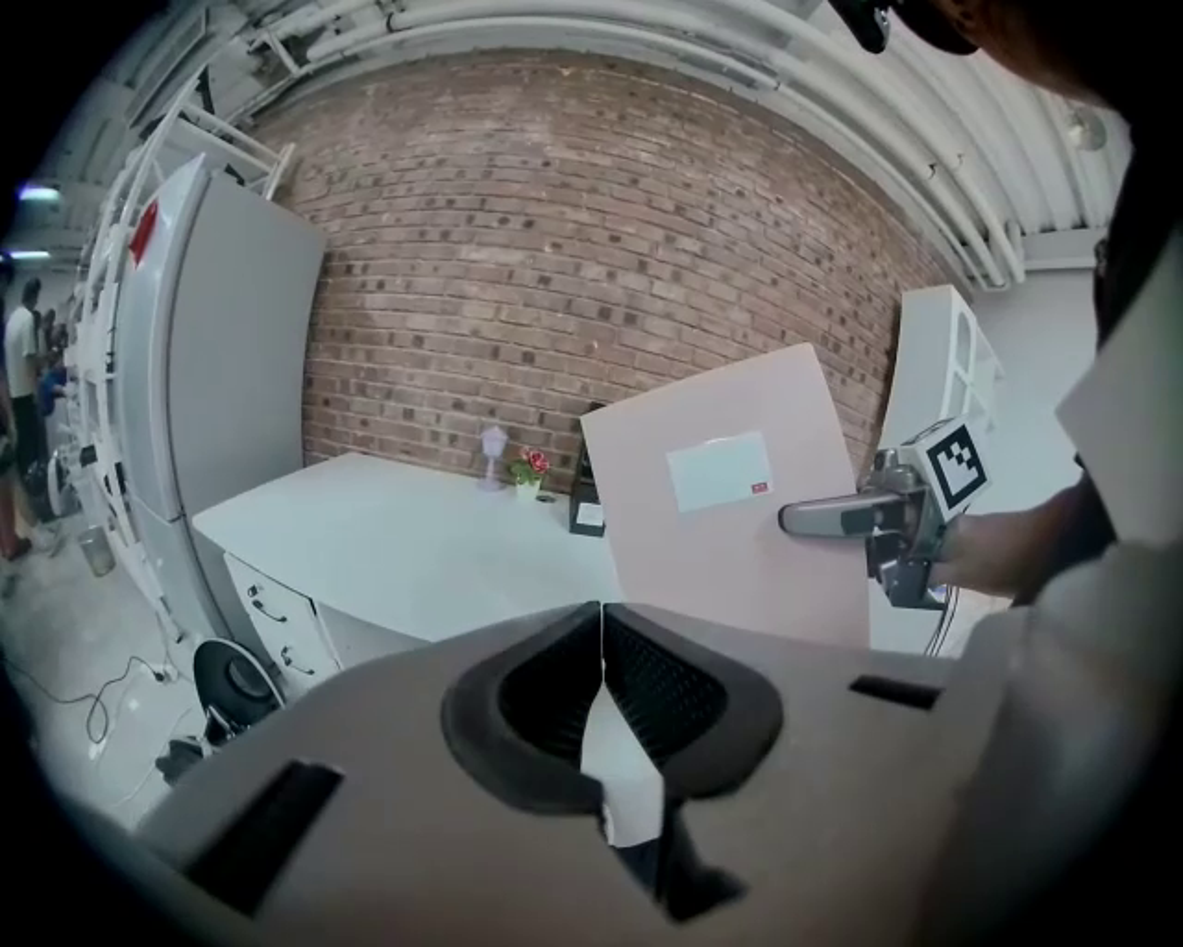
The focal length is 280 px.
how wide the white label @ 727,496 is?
about 6.0 centimetres

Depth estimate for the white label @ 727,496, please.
about 23.4 centimetres

